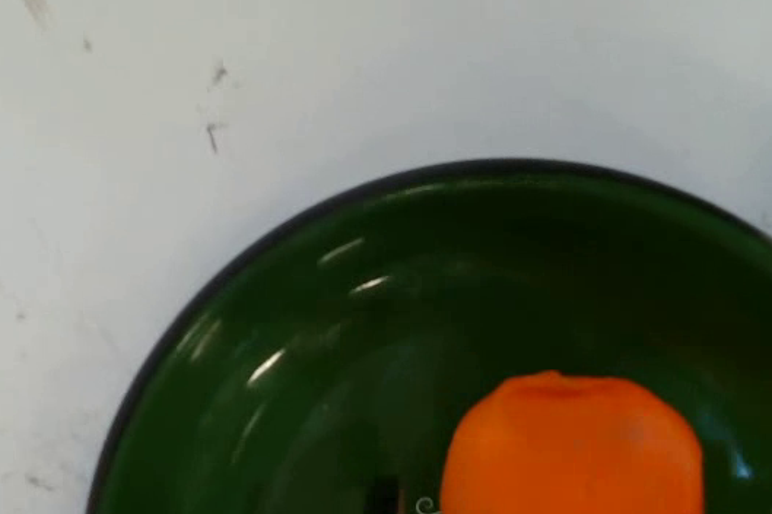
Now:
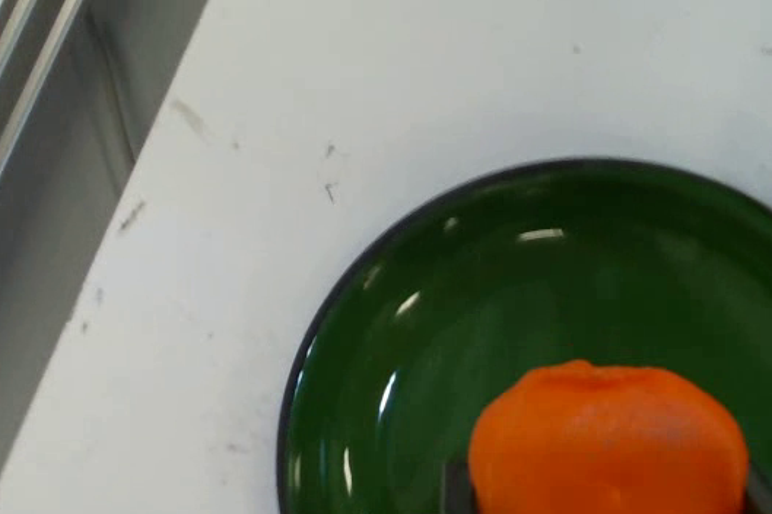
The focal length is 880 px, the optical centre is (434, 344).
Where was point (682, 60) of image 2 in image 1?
[728, 31]
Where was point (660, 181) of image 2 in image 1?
[680, 215]
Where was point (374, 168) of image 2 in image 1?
[279, 114]
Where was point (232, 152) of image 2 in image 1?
[79, 55]
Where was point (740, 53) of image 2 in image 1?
out of view
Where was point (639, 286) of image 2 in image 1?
[623, 349]
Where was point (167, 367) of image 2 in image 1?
out of view
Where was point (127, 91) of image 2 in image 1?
out of view
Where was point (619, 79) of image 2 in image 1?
[638, 44]
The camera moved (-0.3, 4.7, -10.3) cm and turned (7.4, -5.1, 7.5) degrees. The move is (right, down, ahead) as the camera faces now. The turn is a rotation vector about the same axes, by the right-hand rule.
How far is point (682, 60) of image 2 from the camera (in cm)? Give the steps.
Match in image 1: (728, 31)
Lens distortion: small
Corrected for the turn = (728, 31) rotated by (-7.4, 5.1, -7.5) degrees = (768, 106)
Parallax in x = 768 - 682 = 86 px
Pixels from centre = 768 - 434 = 334 px
Depth = (focal length * move right - pixels from centre * move ahead) / parallax = (880 * (-0.3) - 334 * (-10.3)) / 86 = (-264 - (-3440.2)) / 86 = 3176.2 / 86 = 36.9 cm
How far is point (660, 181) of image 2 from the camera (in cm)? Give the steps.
Match in image 1: (680, 215)
Lens distortion: small
Corrected for the turn = (680, 215) rotated by (-7.4, 5.1, -7.5) degrees = (751, 291)
Parallax in y = 291 - 181 = 110 px
Pixels from centre = 291 - 344 = -53 px
Depth = (focal length * move down - pixels from centre * move ahead) / parallax = (880 * 4.7 - (-53) * (-10.3)) / 110 = (4136 - 545.9) / 110 = 3590.1 / 110 = 32.6 cm
